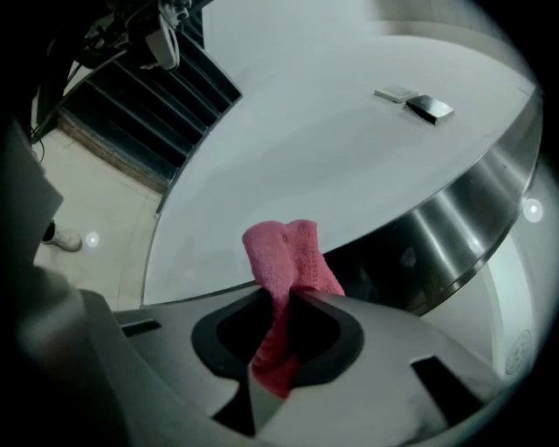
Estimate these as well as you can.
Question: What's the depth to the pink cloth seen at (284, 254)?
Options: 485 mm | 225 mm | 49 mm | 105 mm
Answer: 105 mm

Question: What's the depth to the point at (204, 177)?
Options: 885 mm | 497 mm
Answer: 497 mm

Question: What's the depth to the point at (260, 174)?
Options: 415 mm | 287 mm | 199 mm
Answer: 287 mm

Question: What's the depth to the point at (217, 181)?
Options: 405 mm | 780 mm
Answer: 405 mm

